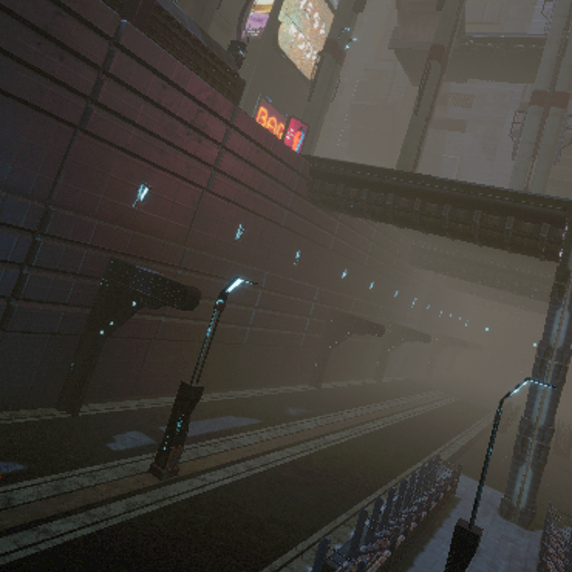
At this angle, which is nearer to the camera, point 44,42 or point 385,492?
point 44,42

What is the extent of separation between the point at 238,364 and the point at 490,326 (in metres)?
59.7

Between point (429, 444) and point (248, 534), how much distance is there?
54.4 feet

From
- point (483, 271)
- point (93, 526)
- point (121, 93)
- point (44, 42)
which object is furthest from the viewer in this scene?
point (483, 271)

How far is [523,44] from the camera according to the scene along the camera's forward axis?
32.7 metres

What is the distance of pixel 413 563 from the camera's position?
14.2m

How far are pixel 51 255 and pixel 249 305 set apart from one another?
10928 millimetres

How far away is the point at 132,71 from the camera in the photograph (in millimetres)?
14689

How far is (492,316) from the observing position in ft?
245

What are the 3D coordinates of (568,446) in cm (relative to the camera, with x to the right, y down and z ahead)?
(2025, 1111, 3717)

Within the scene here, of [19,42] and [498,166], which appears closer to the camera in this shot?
[19,42]

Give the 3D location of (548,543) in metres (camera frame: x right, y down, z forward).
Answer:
(7.68, 7.33, 15.64)

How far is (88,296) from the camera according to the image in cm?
1617

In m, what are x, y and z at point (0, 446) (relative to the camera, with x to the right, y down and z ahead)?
(-7.02, 3.81, 13.26)

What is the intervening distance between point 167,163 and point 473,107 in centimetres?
4222

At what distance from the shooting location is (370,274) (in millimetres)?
36699

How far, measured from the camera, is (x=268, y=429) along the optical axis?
21220mm

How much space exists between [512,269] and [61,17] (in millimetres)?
35465

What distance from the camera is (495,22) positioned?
4918cm

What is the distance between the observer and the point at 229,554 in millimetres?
11953

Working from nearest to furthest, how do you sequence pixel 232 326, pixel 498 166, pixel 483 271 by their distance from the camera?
1. pixel 232 326
2. pixel 483 271
3. pixel 498 166

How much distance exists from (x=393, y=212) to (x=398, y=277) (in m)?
19.3
